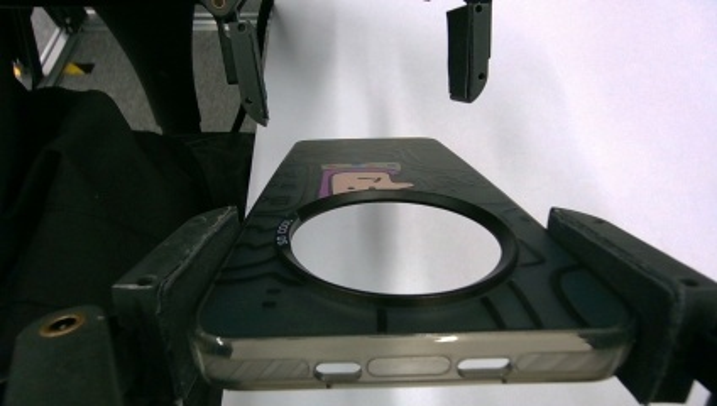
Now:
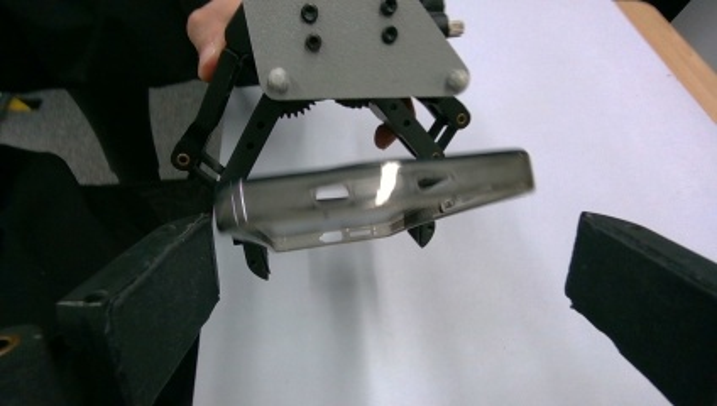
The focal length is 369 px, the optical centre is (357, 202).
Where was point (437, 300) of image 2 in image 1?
[476, 245]
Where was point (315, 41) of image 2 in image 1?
moved
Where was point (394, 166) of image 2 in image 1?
moved
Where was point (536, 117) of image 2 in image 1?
[594, 68]
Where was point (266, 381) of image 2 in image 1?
hidden
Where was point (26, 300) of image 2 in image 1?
[82, 219]
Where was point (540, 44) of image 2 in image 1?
out of view
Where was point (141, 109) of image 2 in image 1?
[185, 59]
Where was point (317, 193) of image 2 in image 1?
moved
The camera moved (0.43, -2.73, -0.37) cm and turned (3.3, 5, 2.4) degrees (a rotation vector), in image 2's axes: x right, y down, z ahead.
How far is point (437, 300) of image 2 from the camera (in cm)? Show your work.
In image 1: (476, 245)
Lens distortion: small
Corrected for the turn = (476, 245) rotated by (-3.3, -5, -2.4) degrees = (444, 261)
Disparity in y = 261 - 300 = -39 px
Pixels from centre = 261 - 202 = 59 px
Depth = (focal length × move down - pixels from centre × move ahead) / disparity = (369 × (-2.73) - 59 × (-0.37)) / (-39) = (-1007.37 - (-21.83)) / (-39) = -985.54 / (-39) = 25.3 cm
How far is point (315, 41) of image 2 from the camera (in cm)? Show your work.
In image 1: it moved, so can't triangulate
Depth by eye ≈ 10.4 cm
